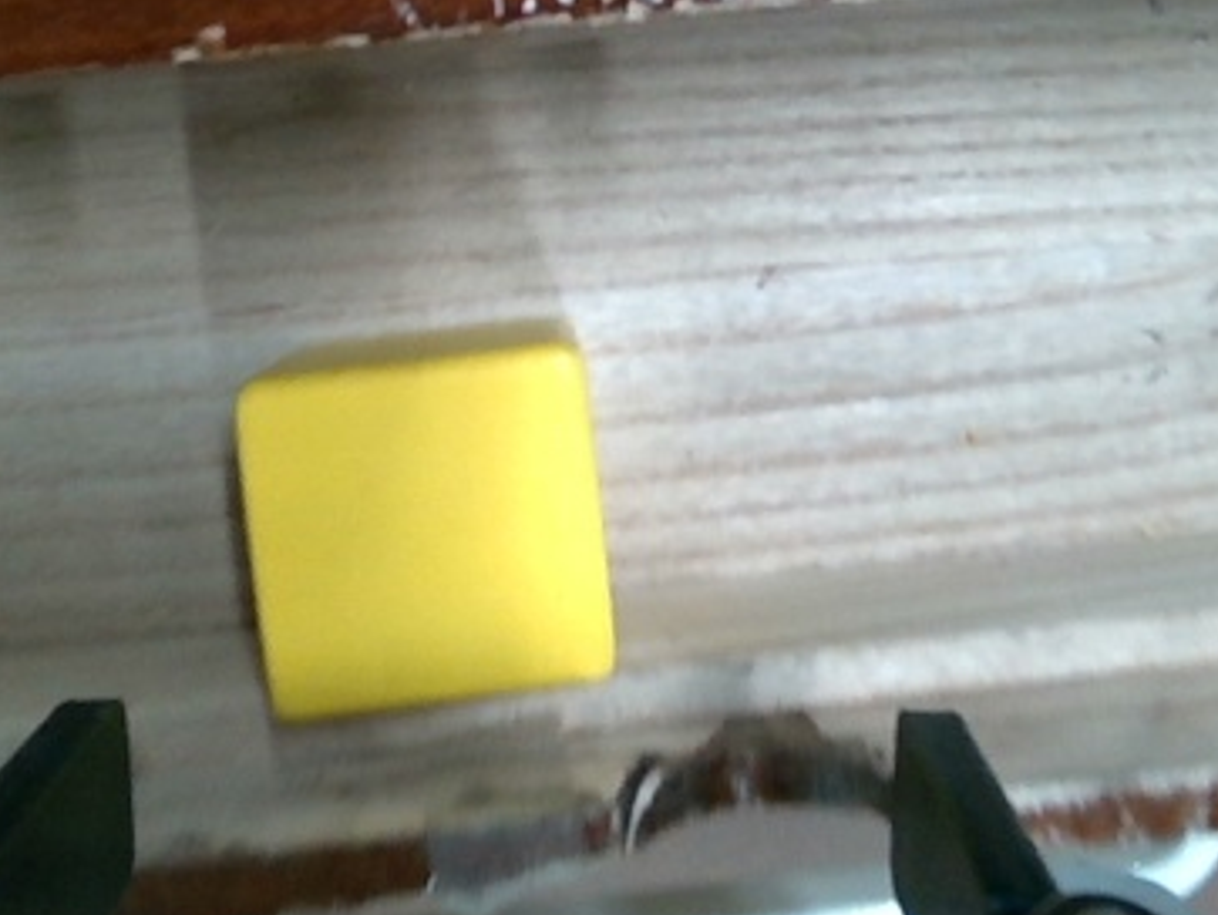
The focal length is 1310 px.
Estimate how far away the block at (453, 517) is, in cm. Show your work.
Physical size ≈ 5.0 cm
Endpoints: (244, 544), (602, 499)
Size in the image = √((602 - 244)² + (544 - 499)²) = 361 px
Depth = focal length × physical size / size in the image = 1310 × 5.0 / 361 = 18.1 cm
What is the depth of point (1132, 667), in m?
0.196
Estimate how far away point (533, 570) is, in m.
0.182
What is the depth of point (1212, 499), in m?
0.237
